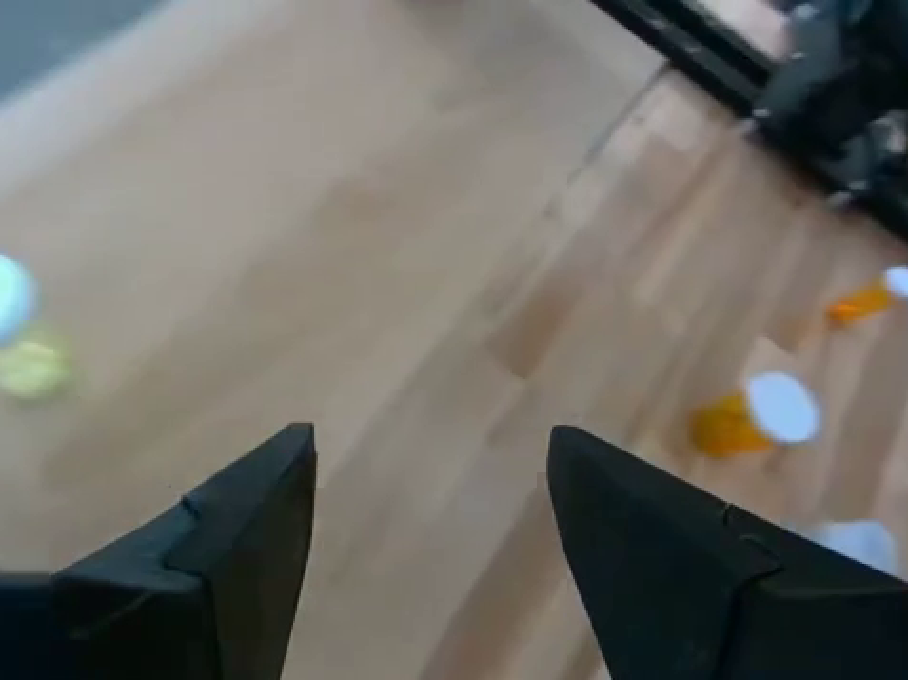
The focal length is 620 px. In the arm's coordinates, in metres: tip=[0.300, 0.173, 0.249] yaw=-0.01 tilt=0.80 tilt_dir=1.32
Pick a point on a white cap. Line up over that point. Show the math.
White cap: pixel (785, 408)
Going straight down, the gripper lands at: (340, 539)
Error right in the picture ≈ 0.292 m
Error up in the picture ≈ 0.096 m
Picture right, in the arm's axes = (cos(yaw), sin(yaw)) = (cos(-0.01), sin(-0.01)) = (1.000, -0.010)
Picture up, in the arm's axes = (-sin(yaw), cos(yaw)) = (0.010, 1.000)
Move = error right × picture right + error up × picture up = 0.292 × (1.000, -0.010) + 0.096 × (0.010, 1.000) = (0.293, 0.093) m
Goal = tip + move = (0.300, 0.173) + (0.293, 0.093) = (0.593, 0.266) m
Length of the move = √(0.293² + 0.093²) = 0.307 m
Already lined up (within 0.02 m)? 0.307 ≥ 0.02, so no
